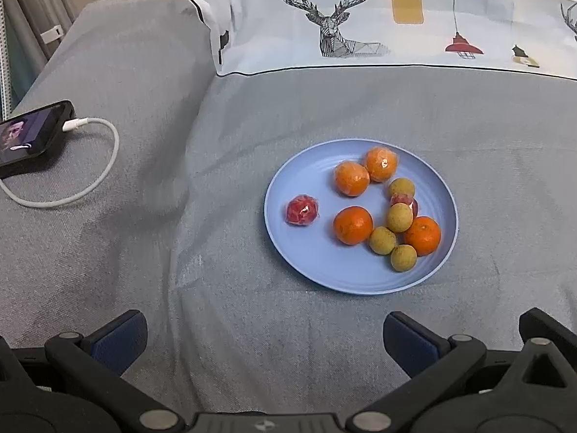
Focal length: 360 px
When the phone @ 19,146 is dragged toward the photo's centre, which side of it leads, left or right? Right
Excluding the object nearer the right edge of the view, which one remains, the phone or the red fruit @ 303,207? The phone
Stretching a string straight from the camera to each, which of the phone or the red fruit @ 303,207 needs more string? The red fruit
